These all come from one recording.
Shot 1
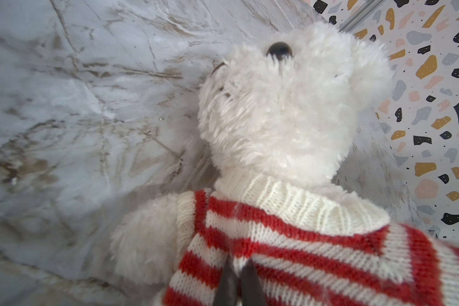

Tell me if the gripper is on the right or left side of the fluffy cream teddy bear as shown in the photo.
left

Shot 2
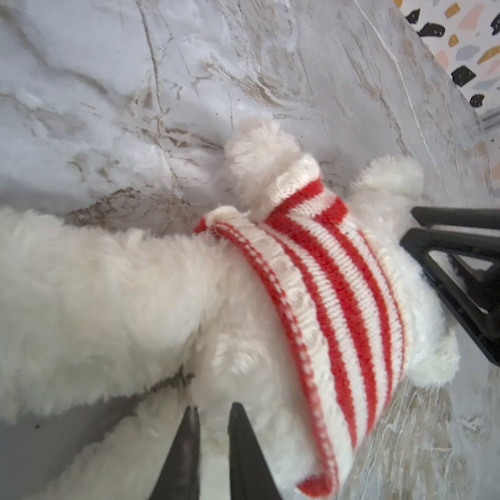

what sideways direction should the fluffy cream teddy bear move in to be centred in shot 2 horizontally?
right

